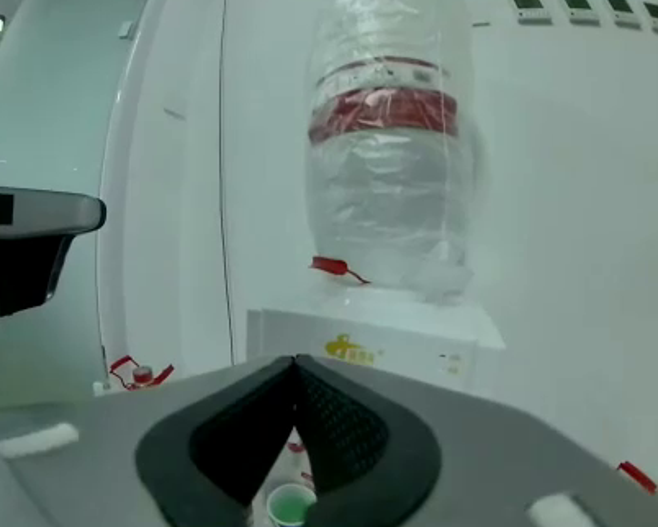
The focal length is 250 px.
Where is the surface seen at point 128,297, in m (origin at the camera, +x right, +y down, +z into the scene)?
(-0.689, 0.138, 0.700)

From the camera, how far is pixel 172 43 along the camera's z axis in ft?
2.131

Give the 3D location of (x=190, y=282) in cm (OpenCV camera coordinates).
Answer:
(-50.1, 7.9, 82.0)

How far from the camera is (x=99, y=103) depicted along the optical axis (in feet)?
1.772

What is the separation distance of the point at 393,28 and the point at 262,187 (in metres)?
0.498

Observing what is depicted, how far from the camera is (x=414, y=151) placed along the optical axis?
0.265 meters

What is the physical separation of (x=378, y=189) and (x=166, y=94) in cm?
97.2

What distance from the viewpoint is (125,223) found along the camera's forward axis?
2.181 feet

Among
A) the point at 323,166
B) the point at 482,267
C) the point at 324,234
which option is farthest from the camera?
the point at 482,267

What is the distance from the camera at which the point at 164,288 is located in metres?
0.810

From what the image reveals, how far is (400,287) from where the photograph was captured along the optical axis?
327 millimetres

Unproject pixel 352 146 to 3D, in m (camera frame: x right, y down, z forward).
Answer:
(0.032, -0.142, 0.282)

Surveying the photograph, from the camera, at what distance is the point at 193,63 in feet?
2.460

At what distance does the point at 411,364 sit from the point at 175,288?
0.900 m

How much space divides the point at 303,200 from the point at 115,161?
26.51 inches

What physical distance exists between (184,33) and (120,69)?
344 mm

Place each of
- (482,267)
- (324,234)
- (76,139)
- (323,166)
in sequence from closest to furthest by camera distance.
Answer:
(323,166), (324,234), (482,267), (76,139)

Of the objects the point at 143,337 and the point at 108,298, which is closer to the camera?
the point at 108,298

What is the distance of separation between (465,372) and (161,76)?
3.970ft

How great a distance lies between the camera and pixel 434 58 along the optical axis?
0.844 feet

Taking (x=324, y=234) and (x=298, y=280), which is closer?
(x=324, y=234)

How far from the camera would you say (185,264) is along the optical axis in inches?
32.63
